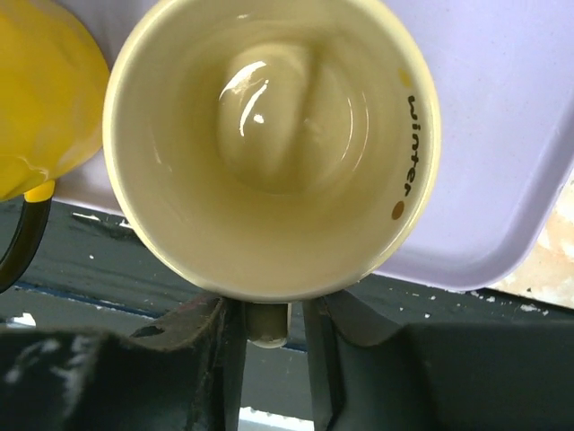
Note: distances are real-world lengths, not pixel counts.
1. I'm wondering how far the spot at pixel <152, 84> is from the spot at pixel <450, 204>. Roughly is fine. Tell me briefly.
Approximately 6 in.
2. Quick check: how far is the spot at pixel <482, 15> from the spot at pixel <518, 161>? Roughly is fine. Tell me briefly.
approx 3 in
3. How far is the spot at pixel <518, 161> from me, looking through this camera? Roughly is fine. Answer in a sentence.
The camera is 7 in from the spot at pixel <518, 161>.
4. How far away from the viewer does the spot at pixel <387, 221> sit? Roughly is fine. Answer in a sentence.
I'd say 4 in.
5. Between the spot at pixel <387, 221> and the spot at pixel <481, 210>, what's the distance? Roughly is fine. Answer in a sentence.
They're about 5 in apart.
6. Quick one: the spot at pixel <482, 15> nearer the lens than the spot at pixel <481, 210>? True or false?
true
